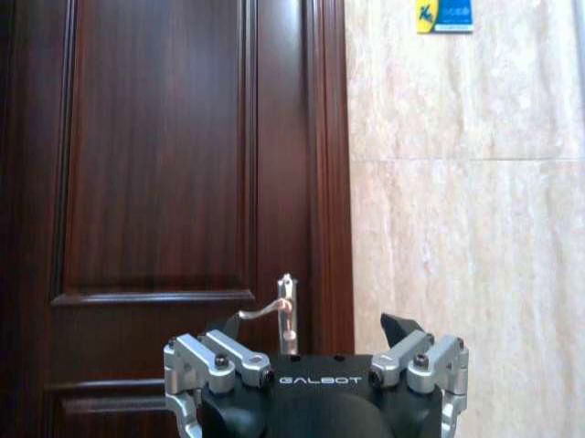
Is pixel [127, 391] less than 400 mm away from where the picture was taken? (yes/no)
No

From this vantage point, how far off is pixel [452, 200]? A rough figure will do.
58 cm

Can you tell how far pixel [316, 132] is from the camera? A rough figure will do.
57 cm

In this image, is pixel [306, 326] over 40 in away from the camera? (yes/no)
No

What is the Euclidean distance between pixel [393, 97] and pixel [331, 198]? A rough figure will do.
21 cm

